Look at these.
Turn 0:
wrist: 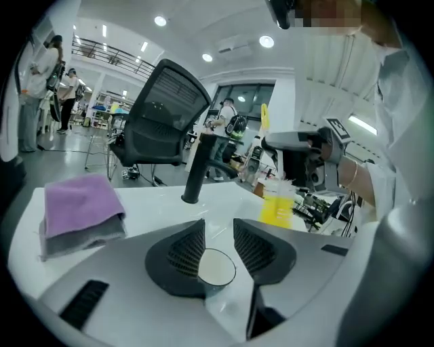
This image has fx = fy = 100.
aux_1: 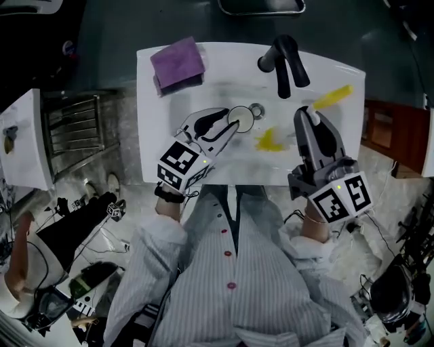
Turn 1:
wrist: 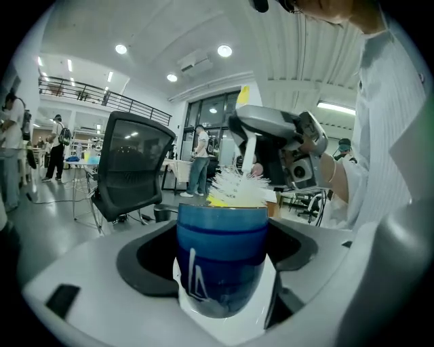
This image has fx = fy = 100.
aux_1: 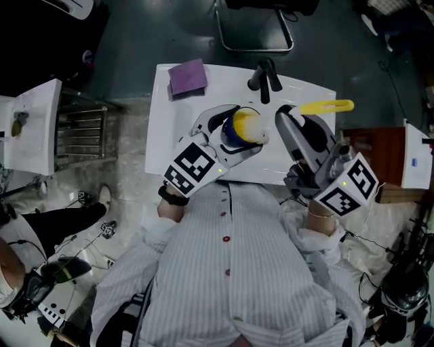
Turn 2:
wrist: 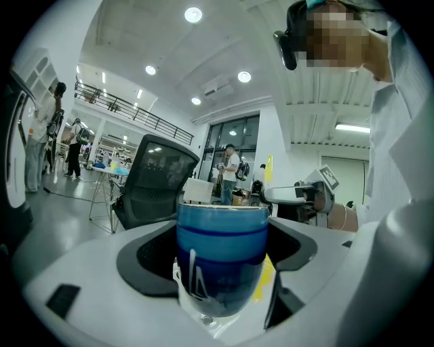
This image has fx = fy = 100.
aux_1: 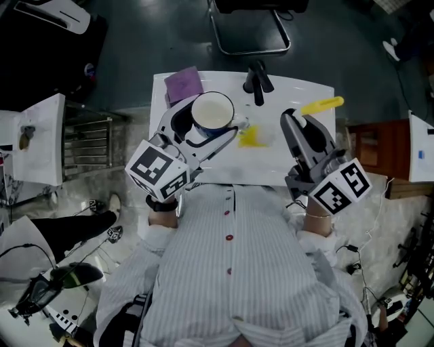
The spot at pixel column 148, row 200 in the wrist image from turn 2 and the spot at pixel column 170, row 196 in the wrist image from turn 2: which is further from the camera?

The spot at pixel column 170, row 196 in the wrist image from turn 2

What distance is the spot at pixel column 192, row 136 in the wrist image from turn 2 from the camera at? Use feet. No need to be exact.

~21 feet

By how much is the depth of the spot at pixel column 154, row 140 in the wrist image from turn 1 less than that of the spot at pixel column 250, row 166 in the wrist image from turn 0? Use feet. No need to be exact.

6 feet

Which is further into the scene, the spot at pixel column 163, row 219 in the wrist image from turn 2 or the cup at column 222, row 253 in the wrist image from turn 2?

The spot at pixel column 163, row 219 in the wrist image from turn 2

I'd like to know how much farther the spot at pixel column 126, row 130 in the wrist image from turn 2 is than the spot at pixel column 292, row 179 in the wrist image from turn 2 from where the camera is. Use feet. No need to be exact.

~2 feet

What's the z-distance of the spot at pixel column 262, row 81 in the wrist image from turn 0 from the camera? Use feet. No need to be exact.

~12 feet

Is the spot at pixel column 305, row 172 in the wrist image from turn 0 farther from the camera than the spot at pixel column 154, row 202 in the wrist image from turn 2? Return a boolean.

False

